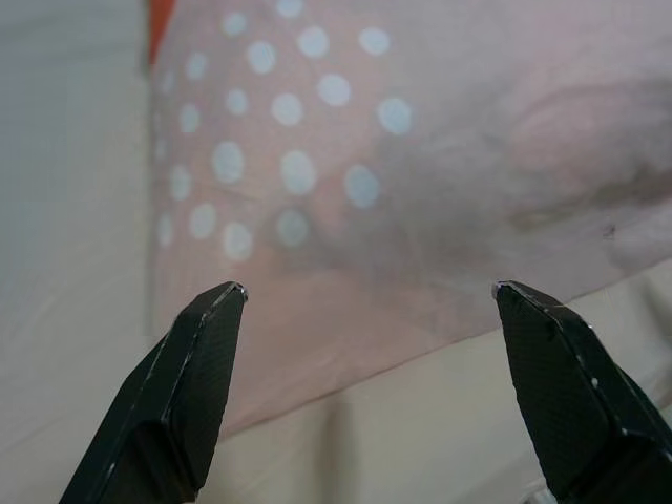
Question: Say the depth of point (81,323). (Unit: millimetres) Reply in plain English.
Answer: The depth of point (81,323) is 281 mm.

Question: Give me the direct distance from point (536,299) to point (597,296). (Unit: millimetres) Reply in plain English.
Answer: From point (536,299) to point (597,296) it is 181 mm.

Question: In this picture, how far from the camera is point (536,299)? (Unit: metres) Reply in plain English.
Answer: From the viewpoint of this photo, point (536,299) is 0.092 m away.

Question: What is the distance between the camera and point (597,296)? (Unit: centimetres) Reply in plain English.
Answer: Point (597,296) has a depth from the camera of 24.0 cm.

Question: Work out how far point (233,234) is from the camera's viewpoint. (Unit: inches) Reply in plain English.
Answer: The estimated depth of point (233,234) from the camera is 6.7 in.

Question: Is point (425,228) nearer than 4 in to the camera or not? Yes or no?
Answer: No.

